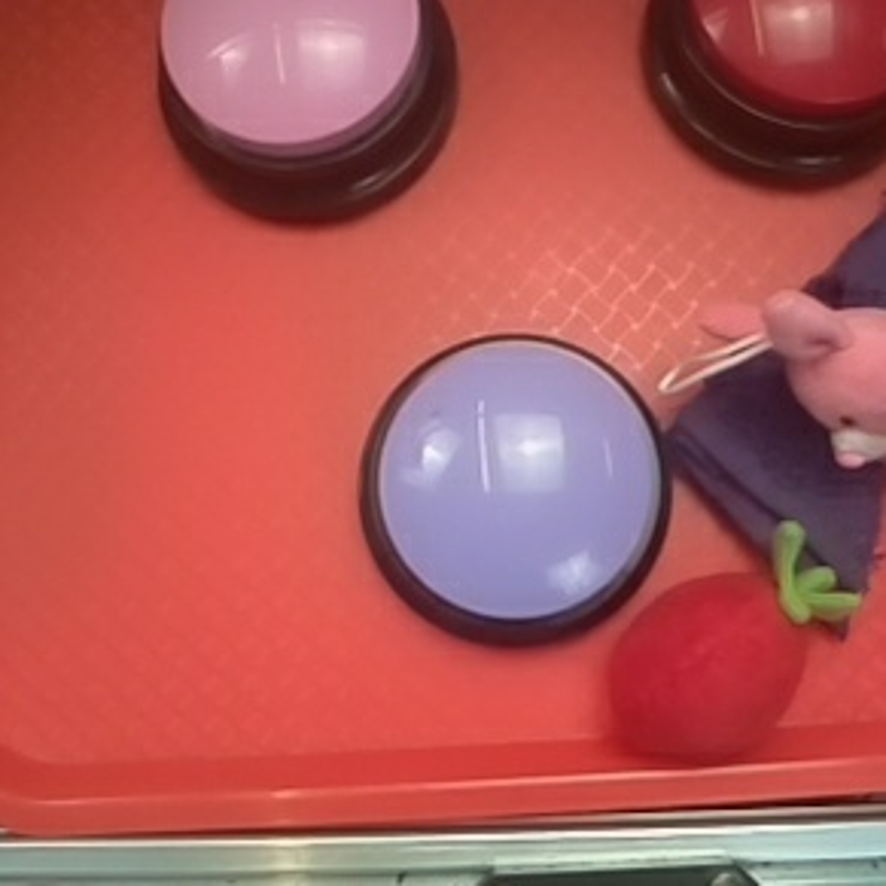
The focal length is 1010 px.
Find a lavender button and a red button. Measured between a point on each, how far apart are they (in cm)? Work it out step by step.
Lavender button: pixel (513, 482), depth ~ 25.6 cm
Red button: pixel (796, 7), depth ~ 26.8 cm
Gap in the image plane ~ 15.4 cm
Depth gap = 26.8 - 25.6 = 1.2 cm
Total distance = sqrt(gap in the image plane**2 + depth gap**2) = sqrt(15.4**2 + 1.2**2) = 15.4 cm
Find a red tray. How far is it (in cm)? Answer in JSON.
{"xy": [68, 586], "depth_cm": 28.3}
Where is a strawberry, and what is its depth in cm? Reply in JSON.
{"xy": [704, 668], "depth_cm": 24.8}
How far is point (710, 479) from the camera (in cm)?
27.7
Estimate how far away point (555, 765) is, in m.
0.275
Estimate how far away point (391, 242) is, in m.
0.289
